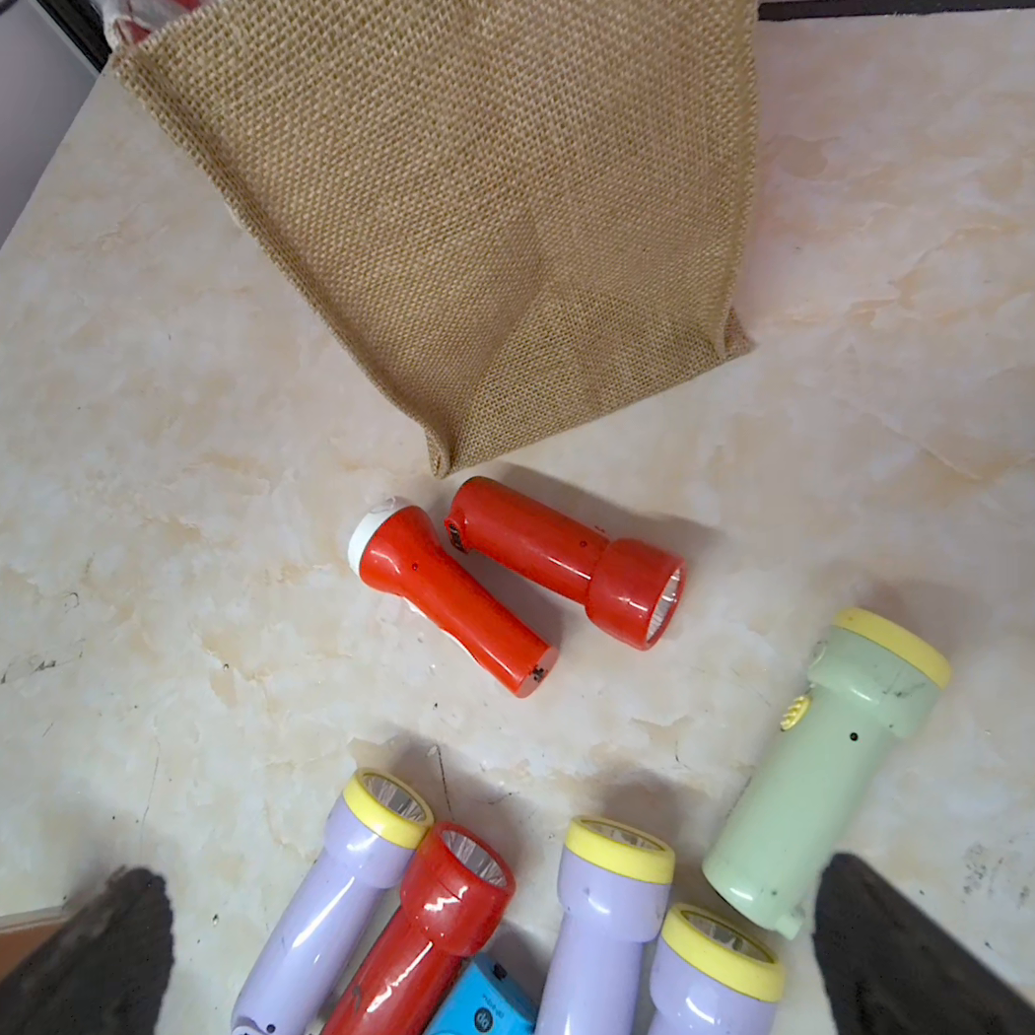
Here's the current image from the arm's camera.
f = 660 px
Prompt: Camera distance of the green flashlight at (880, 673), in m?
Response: around 0.258 meters

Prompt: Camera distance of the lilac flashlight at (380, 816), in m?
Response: around 0.300 meters

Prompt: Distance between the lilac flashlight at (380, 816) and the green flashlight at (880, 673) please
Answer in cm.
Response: around 21.8 centimeters

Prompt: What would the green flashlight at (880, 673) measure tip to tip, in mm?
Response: around 121 millimeters

